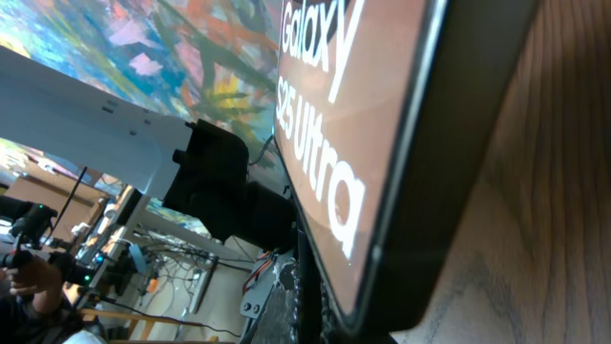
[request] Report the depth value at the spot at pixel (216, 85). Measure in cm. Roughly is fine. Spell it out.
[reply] one hundred fifteen centimetres
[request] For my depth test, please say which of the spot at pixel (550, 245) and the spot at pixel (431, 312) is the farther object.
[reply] the spot at pixel (431, 312)
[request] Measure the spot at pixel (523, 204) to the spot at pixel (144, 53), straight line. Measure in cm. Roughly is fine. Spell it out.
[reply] one hundred twenty-two centimetres
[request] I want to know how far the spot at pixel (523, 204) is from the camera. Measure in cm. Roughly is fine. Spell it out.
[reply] twenty-one centimetres
